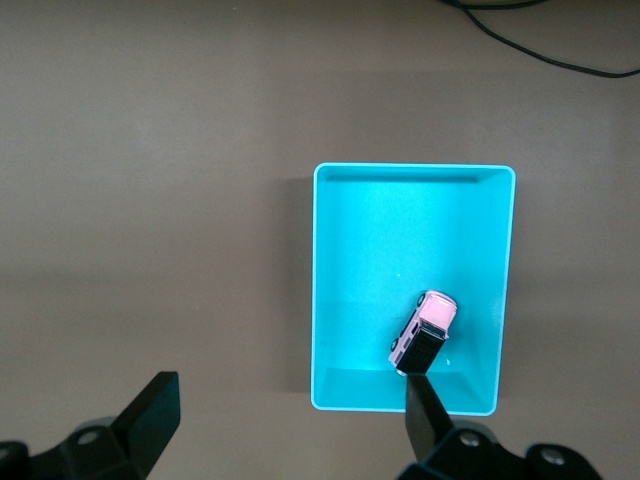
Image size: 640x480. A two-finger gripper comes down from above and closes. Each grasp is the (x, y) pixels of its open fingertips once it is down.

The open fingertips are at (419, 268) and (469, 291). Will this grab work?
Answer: No

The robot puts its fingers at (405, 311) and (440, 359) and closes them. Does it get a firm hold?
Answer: Yes

